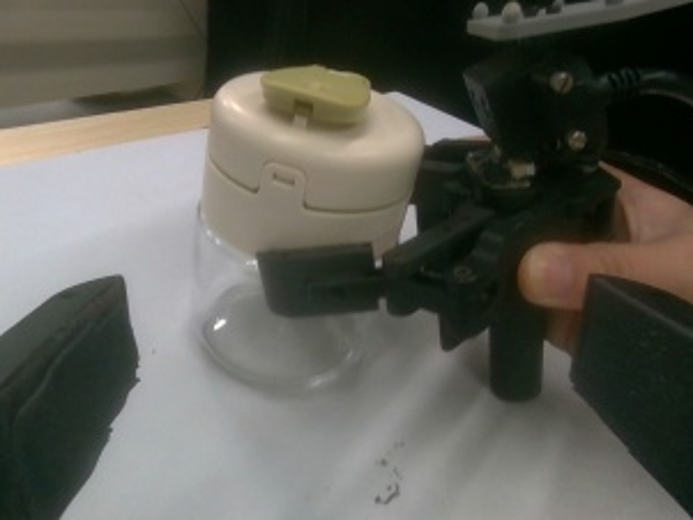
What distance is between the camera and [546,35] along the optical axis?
0.158m

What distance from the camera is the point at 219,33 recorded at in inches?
63.83

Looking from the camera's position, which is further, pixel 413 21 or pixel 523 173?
pixel 413 21

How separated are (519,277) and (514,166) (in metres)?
0.042

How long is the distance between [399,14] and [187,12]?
3.195 ft

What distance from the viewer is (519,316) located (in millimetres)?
203

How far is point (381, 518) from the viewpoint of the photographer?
0.592 ft

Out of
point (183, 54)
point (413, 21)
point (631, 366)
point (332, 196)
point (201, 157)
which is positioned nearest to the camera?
point (631, 366)

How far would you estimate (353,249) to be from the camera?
0.513 ft

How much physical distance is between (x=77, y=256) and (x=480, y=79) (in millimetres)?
214

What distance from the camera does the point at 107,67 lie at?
4.857 ft

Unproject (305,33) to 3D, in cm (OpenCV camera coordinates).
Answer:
(-11.2, -60.5, 132.5)

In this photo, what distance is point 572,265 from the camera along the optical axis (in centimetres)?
15.1

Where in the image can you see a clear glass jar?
(277, 323)

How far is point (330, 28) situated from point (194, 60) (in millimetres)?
733

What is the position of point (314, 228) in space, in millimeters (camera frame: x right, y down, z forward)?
(-11, -10, 163)

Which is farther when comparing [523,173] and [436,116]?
[436,116]

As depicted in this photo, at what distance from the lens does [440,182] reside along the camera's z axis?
0.215m
